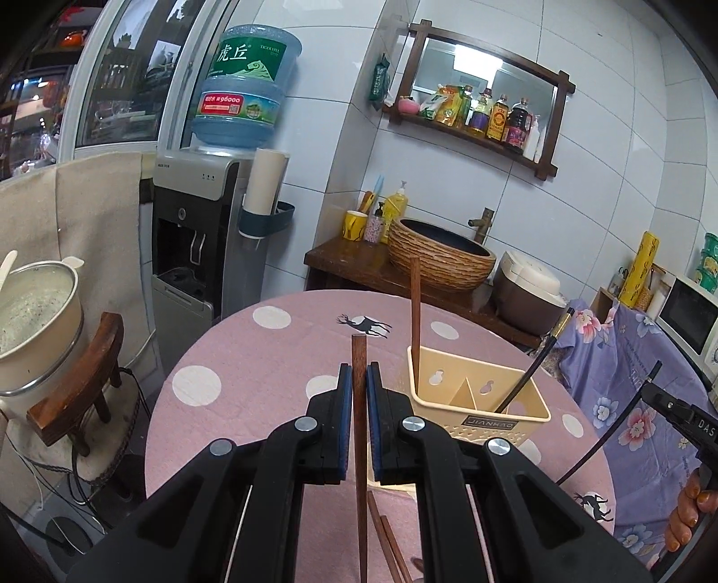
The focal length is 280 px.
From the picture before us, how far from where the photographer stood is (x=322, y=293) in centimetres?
61.6

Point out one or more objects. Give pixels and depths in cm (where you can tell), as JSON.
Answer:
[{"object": "cream plastic utensil caddy", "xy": [479, 404]}, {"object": "brown wooden chopstick", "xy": [360, 431], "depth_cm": 12.1}, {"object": "pink polka-dot tablecloth", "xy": [251, 358], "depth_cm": 38.1}]

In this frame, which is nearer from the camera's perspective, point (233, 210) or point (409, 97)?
point (233, 210)

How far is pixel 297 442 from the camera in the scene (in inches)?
2.67

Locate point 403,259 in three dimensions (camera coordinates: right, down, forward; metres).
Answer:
(0.135, -0.127, 0.835)

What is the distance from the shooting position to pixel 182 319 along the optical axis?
76.5 cm

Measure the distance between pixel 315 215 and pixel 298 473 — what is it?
84.9cm

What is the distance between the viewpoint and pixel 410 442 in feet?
0.23

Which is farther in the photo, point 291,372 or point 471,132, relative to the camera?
point 471,132

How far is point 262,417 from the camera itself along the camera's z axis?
29.8 centimetres

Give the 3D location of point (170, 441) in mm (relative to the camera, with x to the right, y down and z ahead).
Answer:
(-209, 155, 221)

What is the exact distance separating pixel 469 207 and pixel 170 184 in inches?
43.65

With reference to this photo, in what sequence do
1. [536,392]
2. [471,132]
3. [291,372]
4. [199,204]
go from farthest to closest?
1. [471,132]
2. [199,204]
3. [291,372]
4. [536,392]

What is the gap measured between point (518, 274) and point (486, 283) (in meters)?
0.37

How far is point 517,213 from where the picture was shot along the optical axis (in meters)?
1.01

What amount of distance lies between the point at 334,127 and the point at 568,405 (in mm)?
966

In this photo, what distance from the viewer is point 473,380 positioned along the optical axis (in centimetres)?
25.4

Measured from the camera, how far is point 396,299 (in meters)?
0.69
